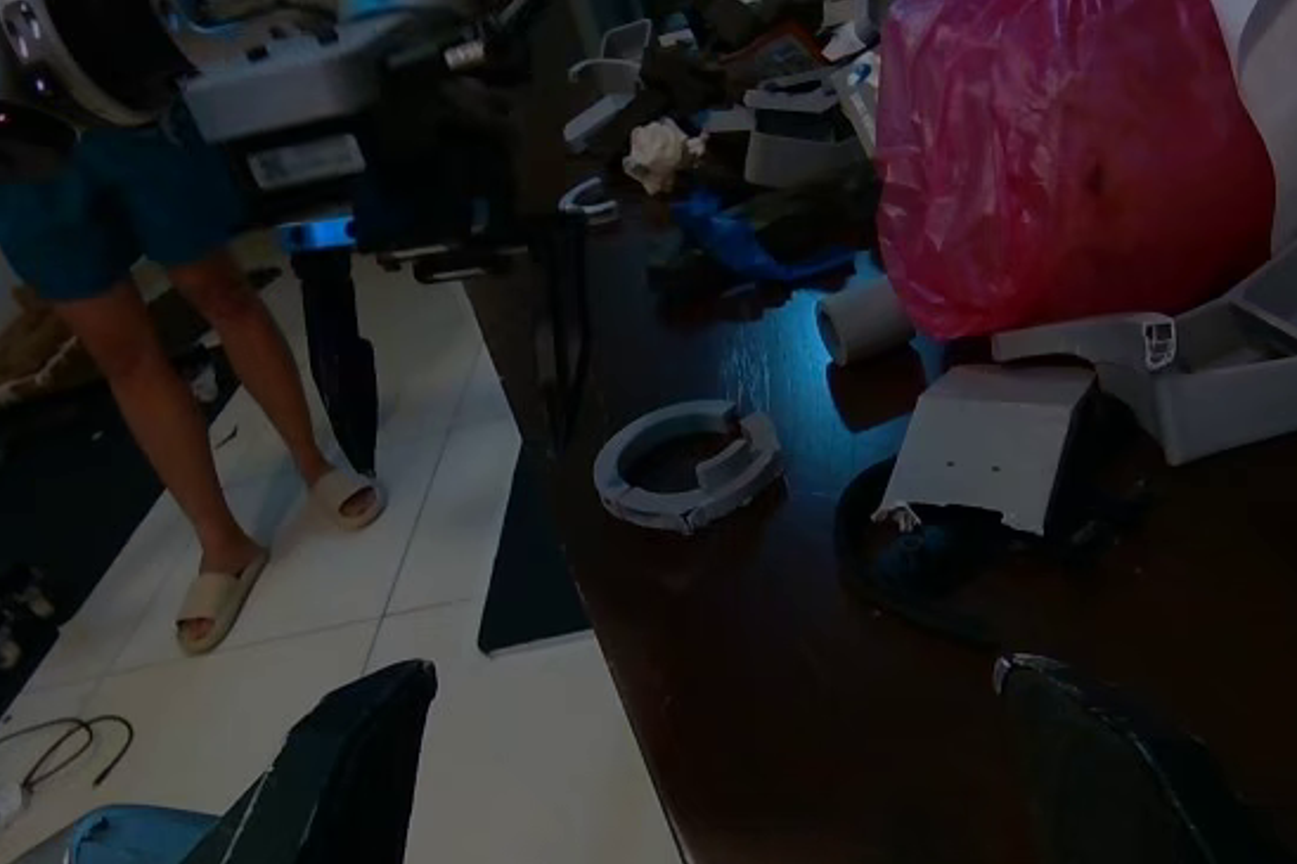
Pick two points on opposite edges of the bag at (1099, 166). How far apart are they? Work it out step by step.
Actual size: about 12.8 cm
Opposite edges: (881, 166), (1269, 166)
Size in pixels = 1269 - 881 = 388 px
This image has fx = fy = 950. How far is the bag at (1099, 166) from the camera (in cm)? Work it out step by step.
Depth = focal length * actual size / size in pixels = 950 * 12.8 / 388 = 31.3 cm
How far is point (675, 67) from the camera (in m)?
0.671
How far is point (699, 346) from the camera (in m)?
0.464
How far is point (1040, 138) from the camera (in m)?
0.306
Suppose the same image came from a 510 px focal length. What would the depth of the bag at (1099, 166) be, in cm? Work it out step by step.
Depth = focal length * actual size / size in pixels = 510 * 12.8 / 388 = 16.8 cm
